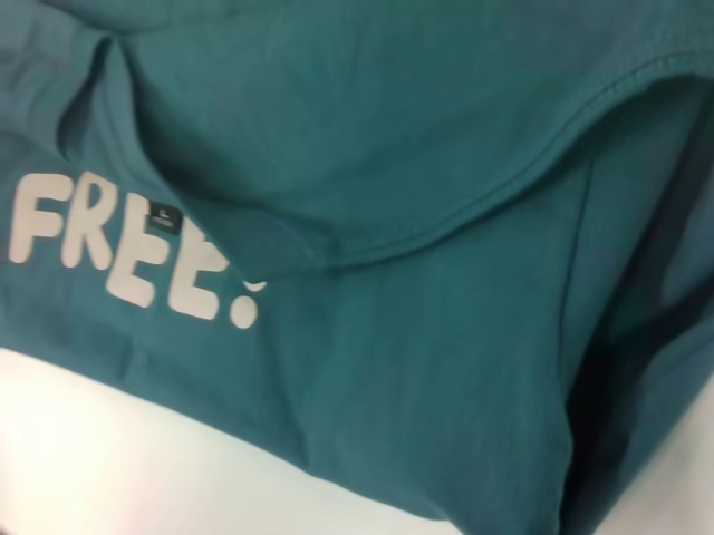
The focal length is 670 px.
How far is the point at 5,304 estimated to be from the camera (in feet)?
1.225
